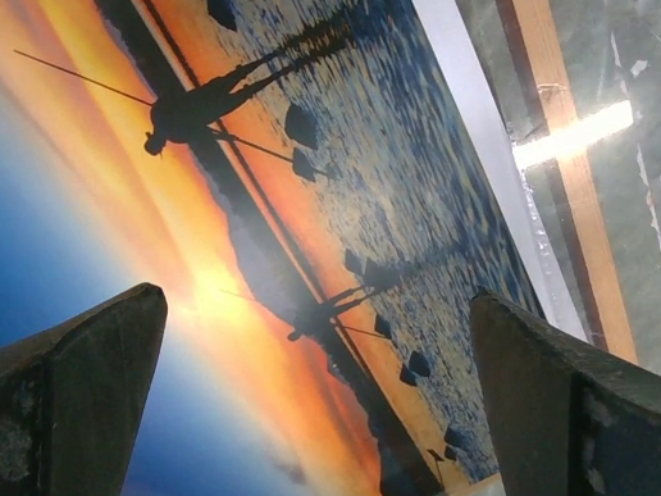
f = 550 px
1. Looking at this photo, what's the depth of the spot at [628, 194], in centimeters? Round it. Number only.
28
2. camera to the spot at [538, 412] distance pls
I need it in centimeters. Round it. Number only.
10
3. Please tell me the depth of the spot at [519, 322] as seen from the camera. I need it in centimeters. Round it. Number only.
11
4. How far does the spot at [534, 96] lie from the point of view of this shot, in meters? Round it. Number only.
0.25
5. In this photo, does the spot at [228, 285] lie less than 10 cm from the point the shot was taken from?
No
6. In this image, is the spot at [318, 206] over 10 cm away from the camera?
Yes
